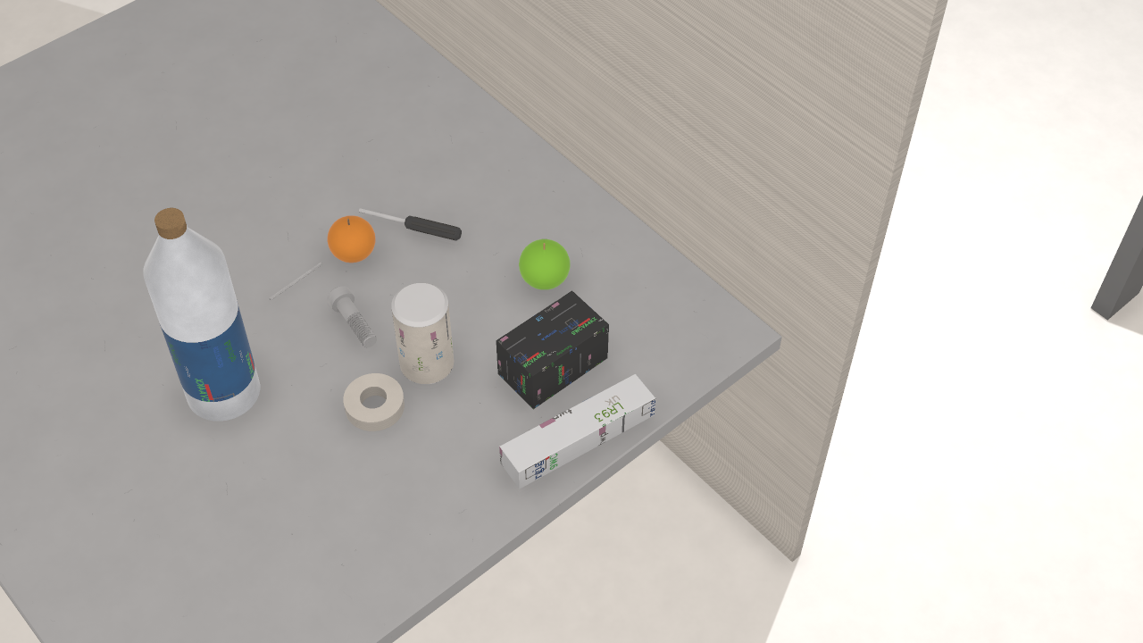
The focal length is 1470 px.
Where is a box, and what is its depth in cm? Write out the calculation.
Pixel: (552, 349)
Edge pixels: (505, 381), (599, 316)
Size in pixels = √((599 − 505)² + (381 − 316)²) = 114 px
Physical size ≈ 13.7 cm
Depth = focal length × physical size / size in pixels = 1470 × 13.7 / 114 = 176.7 cm
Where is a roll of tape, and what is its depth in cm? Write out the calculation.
Pixel: (378, 414)
Edge pixels: (344, 409), (402, 395)
Size in pixels = √((402 − 344)² + (409 − 395)²) = 60 px
Physical size ≈ 7.0 cm
Depth = focal length × physical size / size in pixels = 1470 × 7.0 / 60 = 171.5 cm
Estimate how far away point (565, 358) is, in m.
1.73
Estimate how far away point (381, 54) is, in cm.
213.5
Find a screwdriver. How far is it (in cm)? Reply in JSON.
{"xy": [422, 225], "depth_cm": 191.0}
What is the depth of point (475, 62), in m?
2.38
